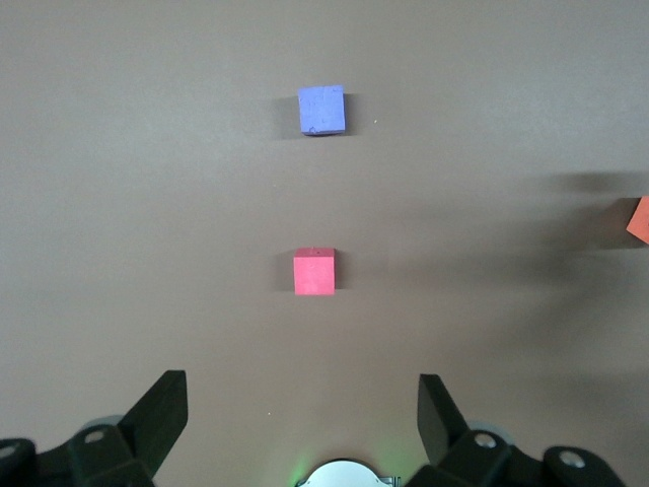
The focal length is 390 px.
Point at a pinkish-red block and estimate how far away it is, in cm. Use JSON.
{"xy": [314, 273], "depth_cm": 59.1}
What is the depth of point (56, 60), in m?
0.586
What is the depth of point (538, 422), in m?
0.700
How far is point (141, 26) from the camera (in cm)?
57.4
